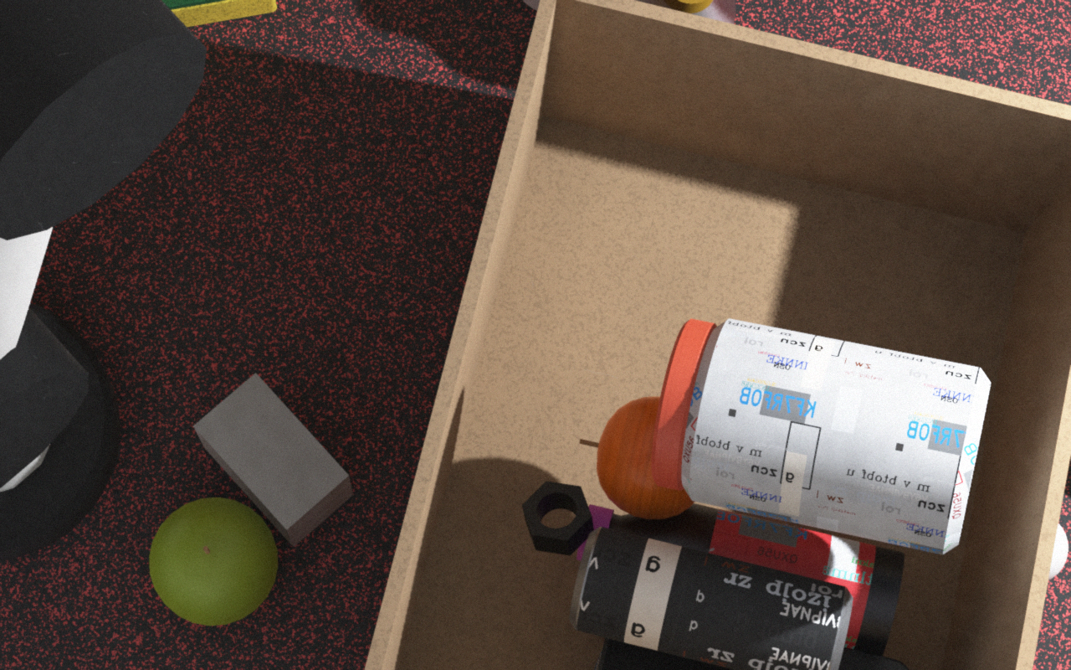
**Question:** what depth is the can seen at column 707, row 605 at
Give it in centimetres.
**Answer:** 104.2

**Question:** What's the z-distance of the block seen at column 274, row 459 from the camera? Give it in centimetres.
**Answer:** 112.1

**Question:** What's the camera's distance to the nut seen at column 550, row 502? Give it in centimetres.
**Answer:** 111.2

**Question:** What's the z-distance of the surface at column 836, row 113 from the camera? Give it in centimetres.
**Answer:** 112.8

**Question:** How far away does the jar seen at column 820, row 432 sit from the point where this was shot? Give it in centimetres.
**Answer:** 97.8

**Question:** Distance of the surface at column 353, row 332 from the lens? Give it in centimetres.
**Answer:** 119.7

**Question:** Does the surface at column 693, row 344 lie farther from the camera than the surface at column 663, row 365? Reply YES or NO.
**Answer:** NO

